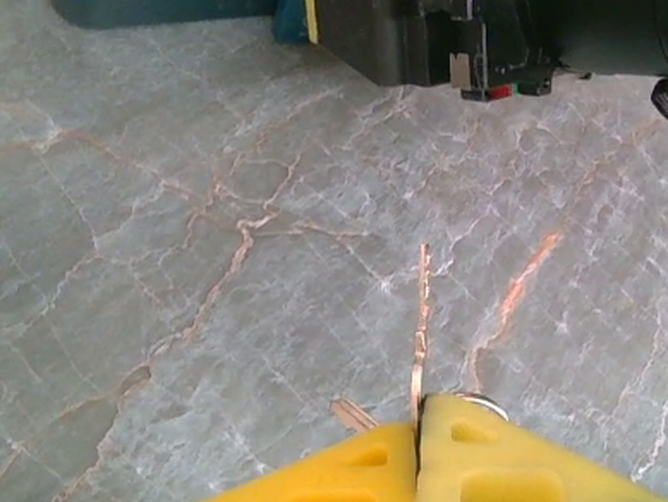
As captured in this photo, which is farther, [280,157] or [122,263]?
[280,157]

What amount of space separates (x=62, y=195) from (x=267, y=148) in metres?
0.069

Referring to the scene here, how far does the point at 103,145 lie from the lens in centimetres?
22.5

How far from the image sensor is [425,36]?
0.178m

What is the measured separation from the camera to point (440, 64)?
183 mm

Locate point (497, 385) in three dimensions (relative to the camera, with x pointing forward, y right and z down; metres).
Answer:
(0.247, 0.060, 0.049)

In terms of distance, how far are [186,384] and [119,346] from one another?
0.022m

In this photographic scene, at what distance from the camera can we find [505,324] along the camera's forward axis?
0.258 metres

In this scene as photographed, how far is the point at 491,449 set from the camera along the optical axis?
0.079 metres

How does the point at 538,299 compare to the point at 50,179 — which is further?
the point at 538,299

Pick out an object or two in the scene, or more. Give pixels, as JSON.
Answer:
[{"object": "key", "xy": [423, 325]}]

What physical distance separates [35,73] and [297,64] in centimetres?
9.2

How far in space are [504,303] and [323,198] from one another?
81 mm

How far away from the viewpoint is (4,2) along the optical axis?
0.750 feet

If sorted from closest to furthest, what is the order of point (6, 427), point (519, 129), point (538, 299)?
point (6, 427) < point (538, 299) < point (519, 129)

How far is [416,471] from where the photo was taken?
0.075 metres

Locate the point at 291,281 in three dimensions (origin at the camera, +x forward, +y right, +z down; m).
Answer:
(0.232, -0.014, 0.010)

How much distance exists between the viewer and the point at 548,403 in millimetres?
252
